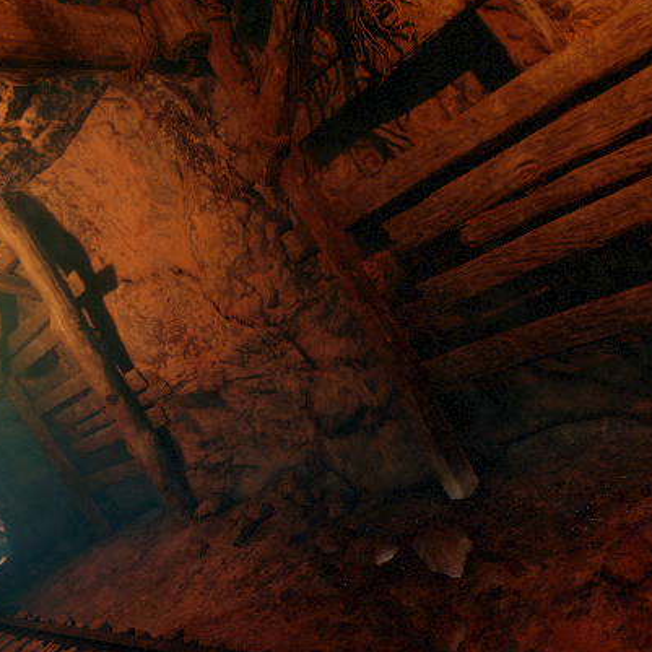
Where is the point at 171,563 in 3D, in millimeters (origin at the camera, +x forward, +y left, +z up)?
(5465, 1662, -2555)

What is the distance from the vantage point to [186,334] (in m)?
5.92

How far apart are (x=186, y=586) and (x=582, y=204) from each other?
15.1 ft

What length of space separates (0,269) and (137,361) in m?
2.05

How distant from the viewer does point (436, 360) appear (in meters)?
3.78

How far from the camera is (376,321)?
3696 mm

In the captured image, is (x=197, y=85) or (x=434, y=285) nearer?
(x=434, y=285)

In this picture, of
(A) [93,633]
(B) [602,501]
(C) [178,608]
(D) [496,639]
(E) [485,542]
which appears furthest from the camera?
(C) [178,608]

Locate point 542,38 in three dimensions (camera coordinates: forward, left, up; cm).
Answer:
(283, -114, 152)

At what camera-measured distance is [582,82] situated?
2.73 m

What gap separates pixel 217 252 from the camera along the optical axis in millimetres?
5055

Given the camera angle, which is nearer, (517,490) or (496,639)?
(496,639)

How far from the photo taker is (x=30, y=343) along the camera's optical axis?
7012mm

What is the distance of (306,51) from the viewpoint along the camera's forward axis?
3.44 meters

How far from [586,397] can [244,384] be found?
3.45m

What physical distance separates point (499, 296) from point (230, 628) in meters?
3.01

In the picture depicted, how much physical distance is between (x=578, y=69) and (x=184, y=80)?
8.41ft

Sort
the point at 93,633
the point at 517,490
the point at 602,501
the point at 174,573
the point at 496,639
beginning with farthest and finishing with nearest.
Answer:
the point at 174,573 → the point at 93,633 → the point at 517,490 → the point at 602,501 → the point at 496,639

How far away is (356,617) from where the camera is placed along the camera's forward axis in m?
3.11

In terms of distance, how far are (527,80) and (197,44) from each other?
203cm

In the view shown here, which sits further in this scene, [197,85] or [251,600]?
[197,85]

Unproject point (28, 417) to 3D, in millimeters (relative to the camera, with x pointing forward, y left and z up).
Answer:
(7616, 4445, -1370)

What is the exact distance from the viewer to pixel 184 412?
6.20 m
